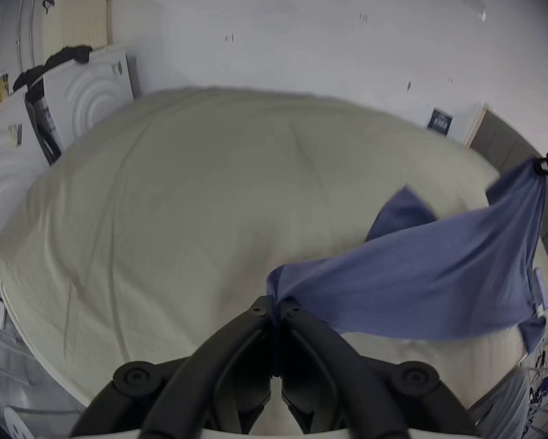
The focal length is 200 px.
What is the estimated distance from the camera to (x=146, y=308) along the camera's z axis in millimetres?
214

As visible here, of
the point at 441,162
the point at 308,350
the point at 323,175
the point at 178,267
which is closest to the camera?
the point at 308,350

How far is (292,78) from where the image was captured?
2.724ft

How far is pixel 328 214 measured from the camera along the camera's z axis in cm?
35.1

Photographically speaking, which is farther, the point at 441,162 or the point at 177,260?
the point at 441,162

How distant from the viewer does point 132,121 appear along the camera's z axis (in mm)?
632

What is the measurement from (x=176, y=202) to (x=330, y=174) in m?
0.34

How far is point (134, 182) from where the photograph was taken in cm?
37.6

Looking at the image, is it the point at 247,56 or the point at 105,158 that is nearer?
the point at 105,158

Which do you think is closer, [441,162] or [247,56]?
[441,162]

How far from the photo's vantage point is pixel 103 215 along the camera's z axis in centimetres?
30.7

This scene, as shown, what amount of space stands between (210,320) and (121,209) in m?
0.29

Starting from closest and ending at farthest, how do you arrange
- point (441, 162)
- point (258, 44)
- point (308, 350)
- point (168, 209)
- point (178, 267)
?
point (308, 350)
point (178, 267)
point (168, 209)
point (441, 162)
point (258, 44)

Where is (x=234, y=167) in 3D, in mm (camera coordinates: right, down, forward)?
(-91, -118, 428)

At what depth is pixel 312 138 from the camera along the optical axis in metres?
0.57

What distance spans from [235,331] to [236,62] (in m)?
1.12

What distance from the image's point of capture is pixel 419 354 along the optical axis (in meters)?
0.18

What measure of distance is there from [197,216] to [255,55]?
918 millimetres

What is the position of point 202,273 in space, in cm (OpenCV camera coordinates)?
(-10.1, 7.8, 26.0)

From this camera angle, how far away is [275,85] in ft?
2.84

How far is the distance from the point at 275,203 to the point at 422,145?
842 millimetres

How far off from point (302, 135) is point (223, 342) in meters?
0.61

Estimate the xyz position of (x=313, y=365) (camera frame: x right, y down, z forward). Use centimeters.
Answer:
(1.6, 5.8, 6.3)
